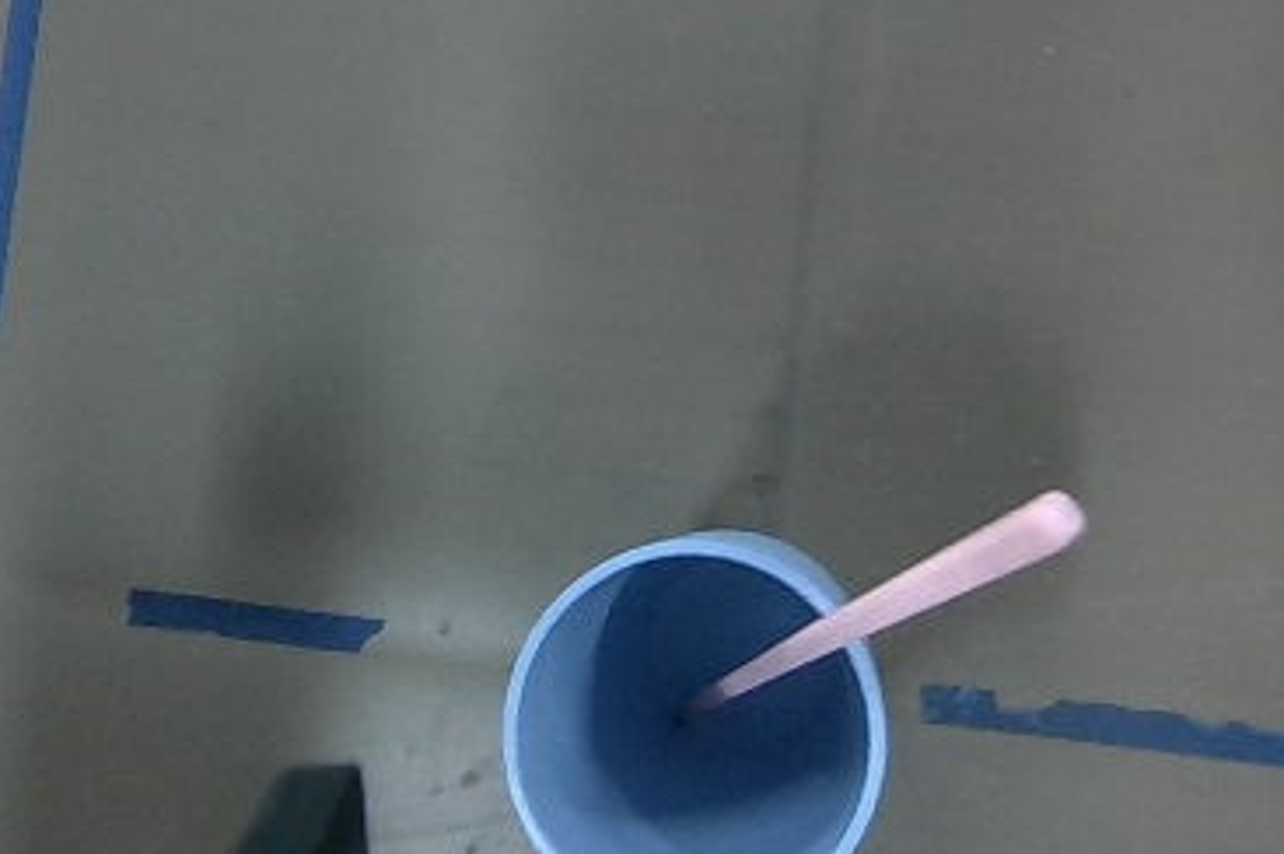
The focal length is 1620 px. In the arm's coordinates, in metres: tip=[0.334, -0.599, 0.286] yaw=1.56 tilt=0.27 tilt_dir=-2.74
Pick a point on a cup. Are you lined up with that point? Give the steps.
Cup: pixel (690, 824)
Spot straight below the gripper: (890, 638)
Gap right in the picture ≈ -0.051 m
Gap up in the picture ≈ -0.052 m
Picture right, in the arm's axes = (cos(yaw), sin(yaw)) = (cos(1.56), sin(1.56)) = (0.011, 1.000)
Picture up, in the arm's axes = (-sin(yaw), cos(yaw)) = (-1.000, 0.011)
Move = gap right * picture right + gap up * picture up = -0.051 * (0.011, 1.000) + (-0.052) * (-1.000, 0.011) = (0.051, -0.052) m
New position = tip + move = (0.334, -0.599) + (0.051, -0.052) = (0.385, -0.651) m
Length of the move = sqrt(0.051^2 + (-0.052)^2) = 0.073 m
Lined up (within 0.02 m)? 0.073 >= 0.02, so no
